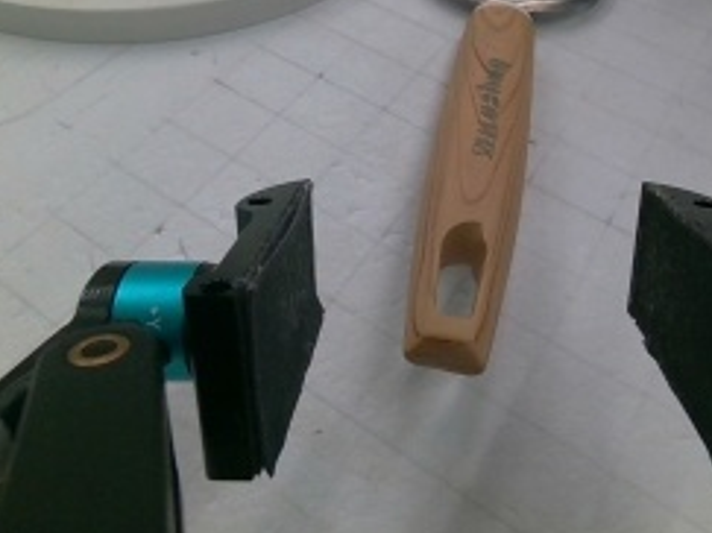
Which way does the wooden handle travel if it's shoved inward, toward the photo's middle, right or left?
Left.
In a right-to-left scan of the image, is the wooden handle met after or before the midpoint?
Before.
